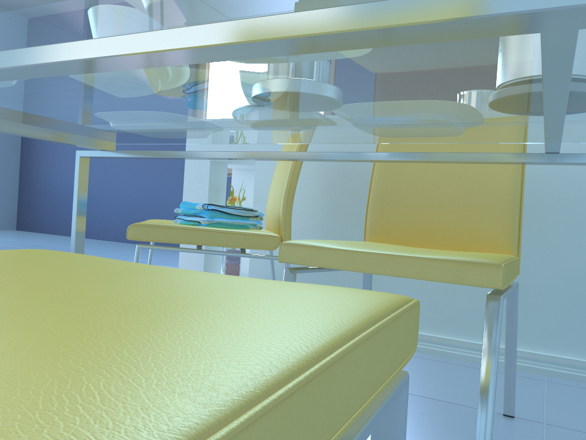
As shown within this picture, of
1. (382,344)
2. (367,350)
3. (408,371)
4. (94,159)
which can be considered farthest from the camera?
(94,159)

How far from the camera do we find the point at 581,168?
1.48 metres

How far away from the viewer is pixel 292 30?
0.30 metres

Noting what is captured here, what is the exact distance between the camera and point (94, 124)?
979 millimetres

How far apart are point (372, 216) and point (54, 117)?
0.73 meters

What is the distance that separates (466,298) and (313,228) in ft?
1.89

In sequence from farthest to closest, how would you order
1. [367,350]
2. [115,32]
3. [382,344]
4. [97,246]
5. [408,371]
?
[97,246] > [408,371] > [115,32] > [382,344] > [367,350]

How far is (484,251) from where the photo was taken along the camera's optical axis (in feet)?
3.70

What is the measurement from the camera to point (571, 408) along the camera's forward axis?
1.24 m

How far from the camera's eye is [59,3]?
1.24ft

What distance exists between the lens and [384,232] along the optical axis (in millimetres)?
1237

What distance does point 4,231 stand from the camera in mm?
5679

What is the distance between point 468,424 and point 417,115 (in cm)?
74

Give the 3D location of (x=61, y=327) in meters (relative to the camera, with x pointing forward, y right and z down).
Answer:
(0.23, -0.10, 0.05)

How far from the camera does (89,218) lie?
17.9 feet

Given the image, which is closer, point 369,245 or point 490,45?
point 490,45

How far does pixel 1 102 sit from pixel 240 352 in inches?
31.5

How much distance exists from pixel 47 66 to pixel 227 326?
0.30 m

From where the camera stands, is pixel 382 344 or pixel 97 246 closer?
pixel 382 344

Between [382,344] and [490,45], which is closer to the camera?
[382,344]

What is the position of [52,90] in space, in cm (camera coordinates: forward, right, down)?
(70, -33, -18)

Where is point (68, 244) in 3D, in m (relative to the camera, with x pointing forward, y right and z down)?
(4.62, -2.04, 0.23)

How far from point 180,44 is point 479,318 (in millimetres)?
1480
